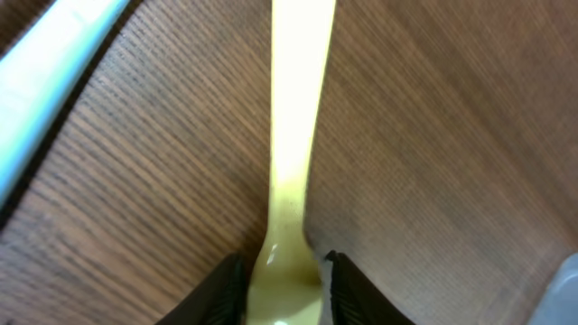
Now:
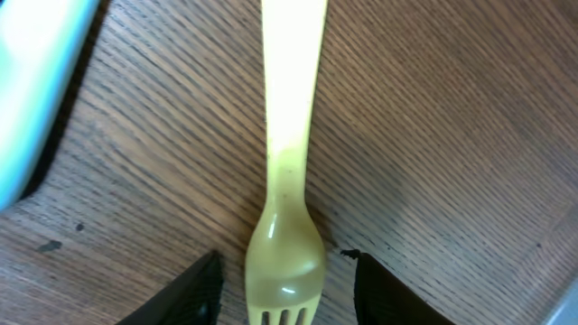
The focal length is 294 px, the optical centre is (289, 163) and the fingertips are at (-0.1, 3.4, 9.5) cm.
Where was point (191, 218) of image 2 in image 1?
[138, 311]
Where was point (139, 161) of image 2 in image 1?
[87, 252]
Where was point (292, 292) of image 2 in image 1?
out of view
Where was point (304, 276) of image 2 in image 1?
out of view
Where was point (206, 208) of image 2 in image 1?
[155, 301]
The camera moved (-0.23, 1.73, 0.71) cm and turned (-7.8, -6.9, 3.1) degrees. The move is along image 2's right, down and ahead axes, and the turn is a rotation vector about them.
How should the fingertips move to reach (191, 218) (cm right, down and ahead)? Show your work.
Match in image 1: (138, 311)
Lens distortion: small
Without the rotation = (138, 311) rotated by (7.8, 6.9, -3.1) degrees = (193, 264)
Shift in y = 264 − 218 = 46 px
Pixels from centre = 264 − 163 = 101 px
Depth = (focal length × move down − pixels from centre × move ahead) / shift = (294 × 1.73 − 101 × 0.71) / 46 = (508.62 − 71.71) / 46 = 436.91 / 46 = 9.5 cm
Right of the camera = (x − centre x) × depth / focal length = (191 − 289) × 9.5 / 294 = -3.2 cm
Down from the camera = (y − centre y) × depth / focal length = (218 − 163) × 9.5 / 294 = 1.8 cm
Offset = (right, down, depth) − fingertips = (-3.2, 1.8, 9.5) − (-0.1, 3.4, 9.5) = (-3.1, -1.6, 0.0) cm
Would closing now pinch that exact spot? maybe
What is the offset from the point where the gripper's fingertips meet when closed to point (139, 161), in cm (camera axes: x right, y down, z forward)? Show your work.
Match in image 1: (87, 252)
Lens distortion: small
Without the rotation = (87, 252) rotated by (7.8, 6.9, -3.1) degrees = (144, 214)
Shift in y = 214 − 161 = 53 px
Pixels from centre = 214 − 163 = 51 px
Depth = (focal length × move down − pixels from centre × move ahead) / shift = (294 × 1.73 − 51 × 0.71) / 53 = (508.62 − 36.21) / 53 = 472.41 / 53 = 8.9 cm
Right of the camera = (x − centre x) × depth / focal length = (139 − 289) × 8.9 / 294 = -4.5 cm
Down from the camera = (y − centre y) × depth / focal length = (161 − 163) × 8.9 / 294 = -0.1 cm
Offset = (right, down, depth) − fingertips = (-4.5, -0.1, 8.9) − (-0.1, 3.4, 9.5) = (-4.4, -3.5, -0.6) cm
Would closing now pinch that exact spot? no
